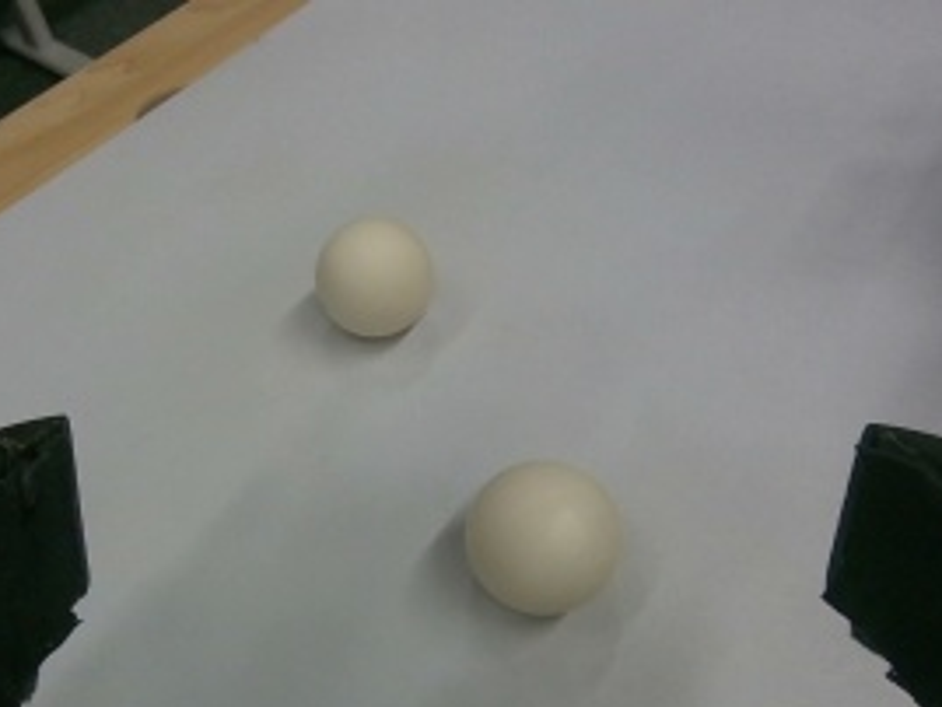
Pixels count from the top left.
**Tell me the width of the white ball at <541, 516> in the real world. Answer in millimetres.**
37

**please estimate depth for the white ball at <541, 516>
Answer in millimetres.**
186

